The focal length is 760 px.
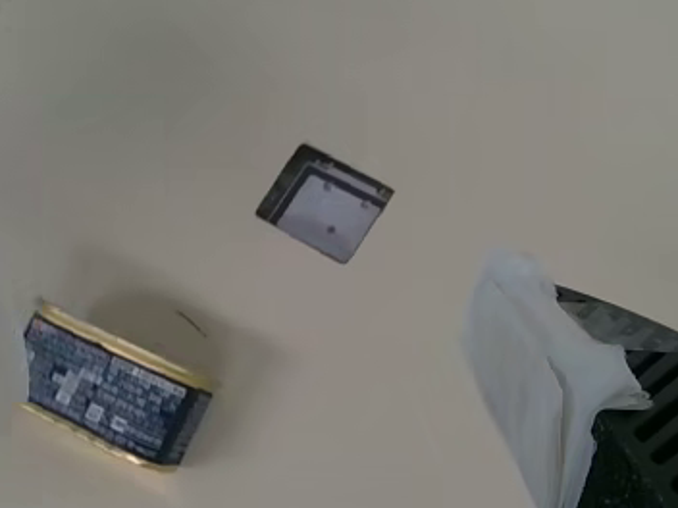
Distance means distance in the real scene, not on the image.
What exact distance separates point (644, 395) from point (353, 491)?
0.30m

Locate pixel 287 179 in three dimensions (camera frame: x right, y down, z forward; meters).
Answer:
(-0.029, -0.041, 0.429)

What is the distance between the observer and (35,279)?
1.384 feet

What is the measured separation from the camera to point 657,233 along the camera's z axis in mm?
398

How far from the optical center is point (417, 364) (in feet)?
1.27

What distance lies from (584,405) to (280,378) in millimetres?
310

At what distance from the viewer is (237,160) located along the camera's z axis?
1.430 ft

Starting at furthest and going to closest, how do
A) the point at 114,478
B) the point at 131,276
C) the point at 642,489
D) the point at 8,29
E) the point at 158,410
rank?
the point at 8,29, the point at 131,276, the point at 114,478, the point at 158,410, the point at 642,489

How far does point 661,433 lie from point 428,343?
308mm

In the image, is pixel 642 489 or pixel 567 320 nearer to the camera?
pixel 642 489

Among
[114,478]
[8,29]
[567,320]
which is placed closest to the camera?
[567,320]

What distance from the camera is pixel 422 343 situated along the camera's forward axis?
0.39 m

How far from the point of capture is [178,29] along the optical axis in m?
0.47

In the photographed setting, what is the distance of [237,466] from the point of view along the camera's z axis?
14.84 inches

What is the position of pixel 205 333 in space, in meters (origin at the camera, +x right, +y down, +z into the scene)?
(-0.072, 0.043, 0.402)

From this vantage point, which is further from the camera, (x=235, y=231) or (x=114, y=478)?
(x=235, y=231)

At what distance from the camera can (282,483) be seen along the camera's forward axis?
0.37 m

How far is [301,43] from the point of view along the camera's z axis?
0.46 m

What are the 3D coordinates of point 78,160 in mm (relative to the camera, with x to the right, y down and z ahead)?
(-156, -55, 446)

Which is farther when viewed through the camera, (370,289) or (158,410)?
(370,289)

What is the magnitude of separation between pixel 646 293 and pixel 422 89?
0.16m

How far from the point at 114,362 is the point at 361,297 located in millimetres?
132

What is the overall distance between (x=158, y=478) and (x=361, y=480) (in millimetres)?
104
